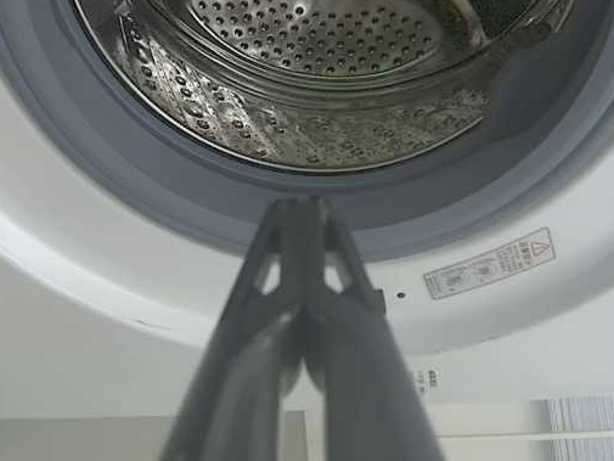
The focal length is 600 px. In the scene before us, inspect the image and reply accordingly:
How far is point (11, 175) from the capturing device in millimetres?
361

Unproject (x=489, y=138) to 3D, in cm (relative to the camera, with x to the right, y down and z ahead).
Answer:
(11.1, -5.7, 36.3)

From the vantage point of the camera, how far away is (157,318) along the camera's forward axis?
1.365ft

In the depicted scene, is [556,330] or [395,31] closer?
[556,330]

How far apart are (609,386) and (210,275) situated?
0.918 ft

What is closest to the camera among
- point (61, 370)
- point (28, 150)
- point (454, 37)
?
point (28, 150)

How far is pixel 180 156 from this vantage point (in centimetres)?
39.0

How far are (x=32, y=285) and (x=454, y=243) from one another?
271 mm

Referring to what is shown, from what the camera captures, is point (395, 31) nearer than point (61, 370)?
No

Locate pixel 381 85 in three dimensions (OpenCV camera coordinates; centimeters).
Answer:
(9.0, -17.8, 72.7)

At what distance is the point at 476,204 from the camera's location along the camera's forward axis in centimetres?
34.6

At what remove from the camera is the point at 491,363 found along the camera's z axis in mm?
406

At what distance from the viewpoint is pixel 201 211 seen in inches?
14.50

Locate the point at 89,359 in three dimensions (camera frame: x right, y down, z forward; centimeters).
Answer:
(-15.8, 9.3, 44.3)

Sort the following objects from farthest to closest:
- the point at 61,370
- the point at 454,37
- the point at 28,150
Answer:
the point at 454,37, the point at 61,370, the point at 28,150

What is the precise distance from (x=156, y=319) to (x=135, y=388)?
79mm

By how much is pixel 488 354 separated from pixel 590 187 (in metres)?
0.132

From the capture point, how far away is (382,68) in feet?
2.335

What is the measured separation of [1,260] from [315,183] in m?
0.206

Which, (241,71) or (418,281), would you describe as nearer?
(418,281)

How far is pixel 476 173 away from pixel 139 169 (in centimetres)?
19.9

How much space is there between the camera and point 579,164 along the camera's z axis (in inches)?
12.71

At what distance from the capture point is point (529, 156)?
322mm
